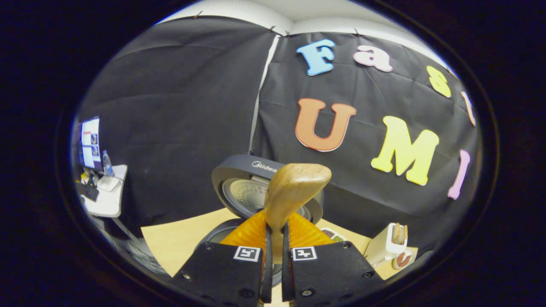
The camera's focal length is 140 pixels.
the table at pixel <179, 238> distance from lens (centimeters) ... 33.0
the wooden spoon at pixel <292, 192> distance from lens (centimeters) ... 7.9
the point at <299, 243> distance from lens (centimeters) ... 7.6
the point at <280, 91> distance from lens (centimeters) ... 71.4
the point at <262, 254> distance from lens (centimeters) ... 6.0
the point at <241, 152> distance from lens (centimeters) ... 81.6
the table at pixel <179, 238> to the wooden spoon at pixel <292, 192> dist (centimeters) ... 55.5
